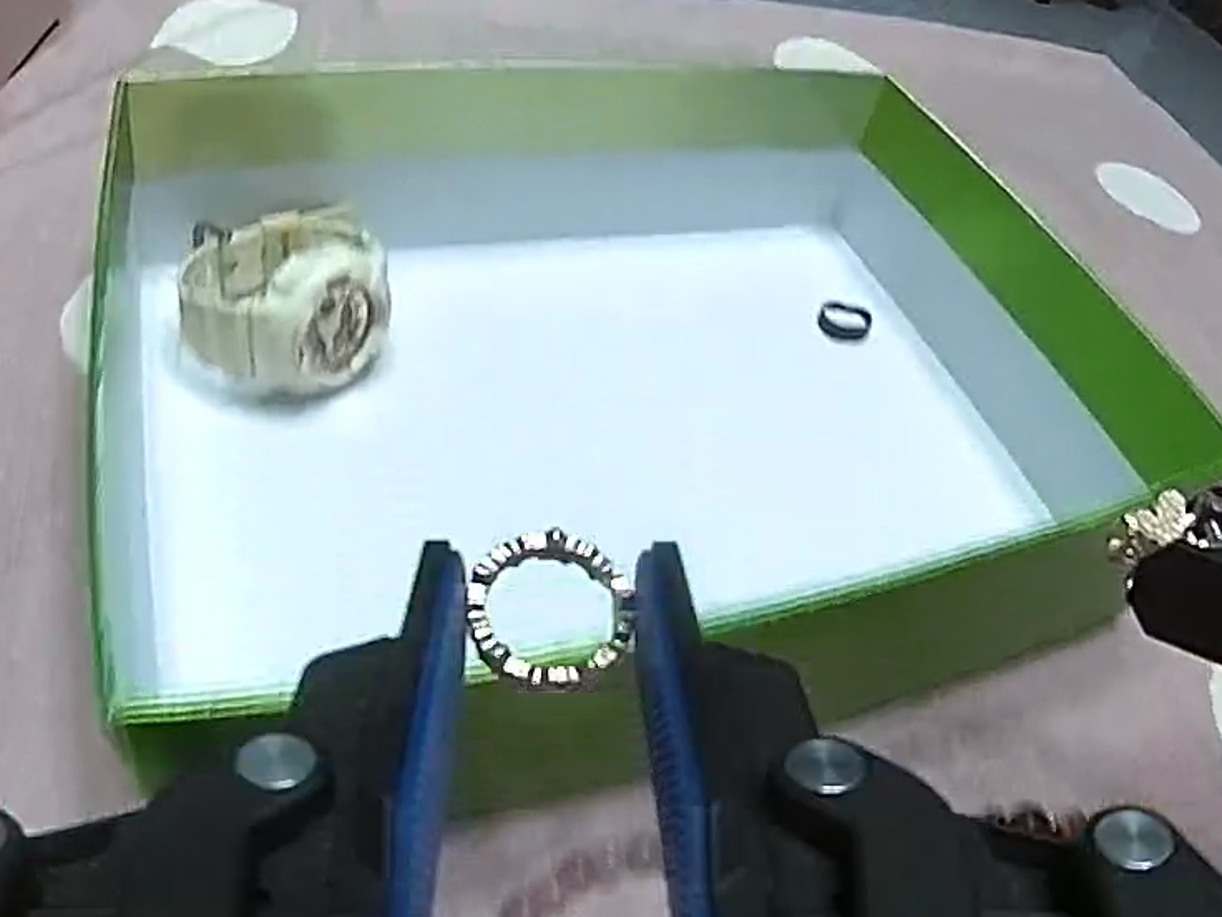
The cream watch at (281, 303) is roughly 0.06 m across.
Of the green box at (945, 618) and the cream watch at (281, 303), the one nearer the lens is the green box.
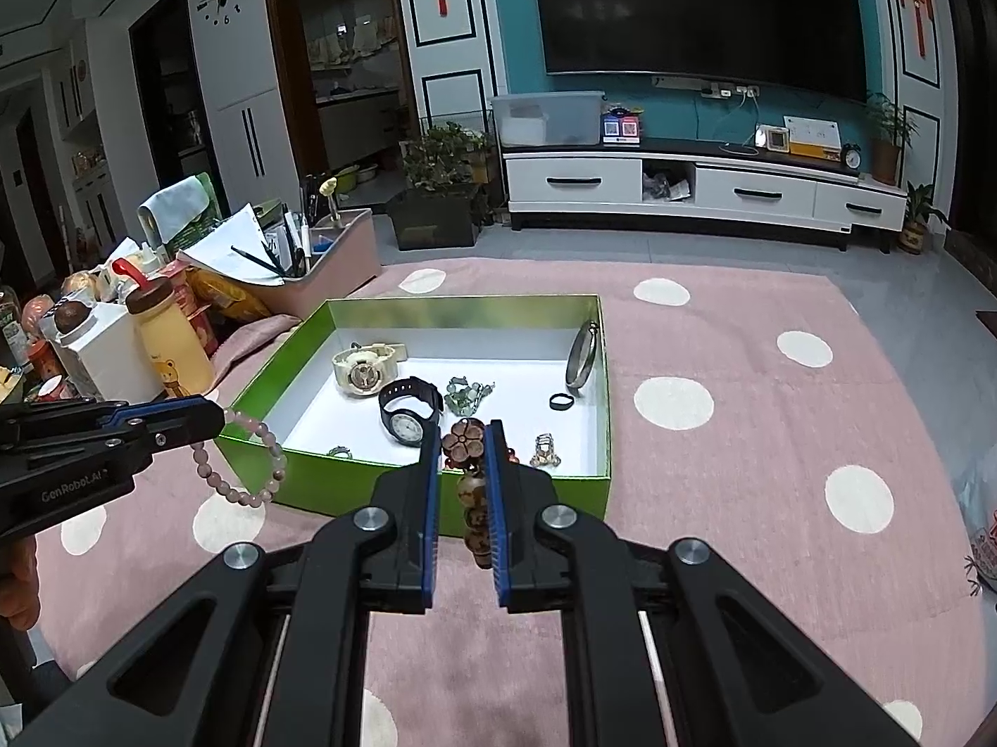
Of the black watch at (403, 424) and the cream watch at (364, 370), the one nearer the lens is the black watch.
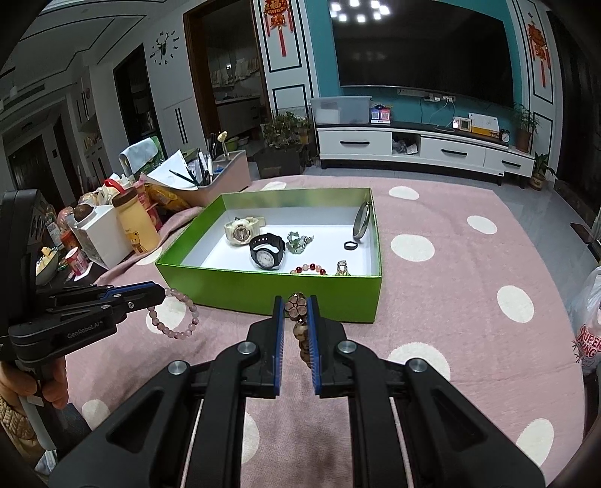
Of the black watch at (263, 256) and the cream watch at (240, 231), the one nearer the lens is the black watch.
